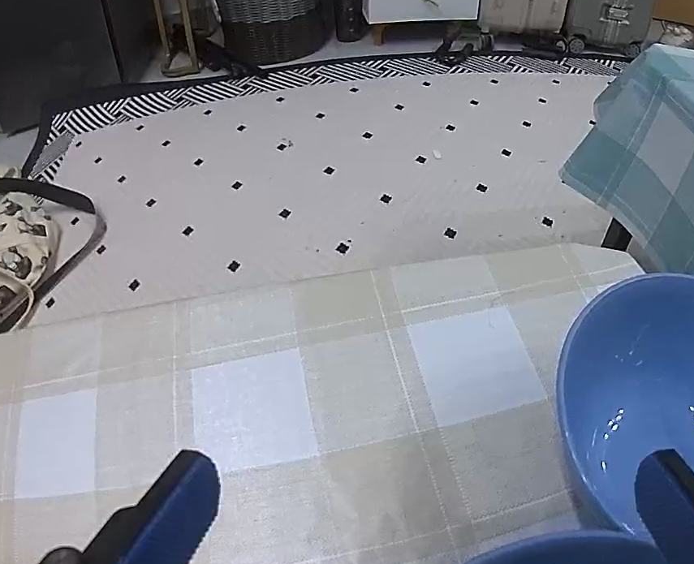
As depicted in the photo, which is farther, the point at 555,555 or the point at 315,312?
the point at 315,312

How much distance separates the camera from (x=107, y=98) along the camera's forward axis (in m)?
1.31

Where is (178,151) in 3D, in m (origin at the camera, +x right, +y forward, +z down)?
(-0.408, 1.117, -0.310)

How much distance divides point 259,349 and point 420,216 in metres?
0.64

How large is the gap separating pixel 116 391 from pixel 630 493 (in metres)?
0.33

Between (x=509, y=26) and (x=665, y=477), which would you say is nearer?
(x=665, y=477)

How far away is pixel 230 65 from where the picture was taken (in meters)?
1.38

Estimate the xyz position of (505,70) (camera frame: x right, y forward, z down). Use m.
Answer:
(0.442, 1.311, -0.629)

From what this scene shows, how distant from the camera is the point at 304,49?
1.39 meters

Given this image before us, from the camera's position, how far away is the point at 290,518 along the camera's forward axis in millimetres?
254

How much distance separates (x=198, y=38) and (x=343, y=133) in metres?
0.76

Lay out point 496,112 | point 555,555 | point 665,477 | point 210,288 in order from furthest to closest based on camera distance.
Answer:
point 496,112
point 210,288
point 555,555
point 665,477

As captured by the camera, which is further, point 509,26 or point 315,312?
point 509,26

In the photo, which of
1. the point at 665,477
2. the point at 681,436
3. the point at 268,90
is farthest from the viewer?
the point at 268,90

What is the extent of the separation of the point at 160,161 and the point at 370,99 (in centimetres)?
54.0

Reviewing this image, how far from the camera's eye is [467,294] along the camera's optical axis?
1.129 feet

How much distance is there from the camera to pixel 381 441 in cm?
28.0

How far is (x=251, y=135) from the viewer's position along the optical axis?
1128 mm

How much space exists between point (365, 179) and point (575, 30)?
1.01 metres

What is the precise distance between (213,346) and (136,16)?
1440 millimetres

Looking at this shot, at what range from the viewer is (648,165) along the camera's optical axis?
46.5 centimetres

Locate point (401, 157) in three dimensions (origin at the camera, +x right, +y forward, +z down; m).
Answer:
(0.111, 1.036, -0.267)

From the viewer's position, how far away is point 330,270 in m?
0.84
